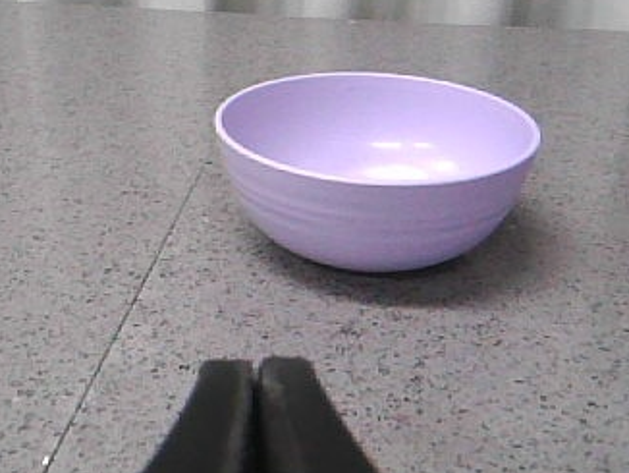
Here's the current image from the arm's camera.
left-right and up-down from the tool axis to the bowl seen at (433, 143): Right 3.4 inches; down 2.7 inches.
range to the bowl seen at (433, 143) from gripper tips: 13.4 inches.
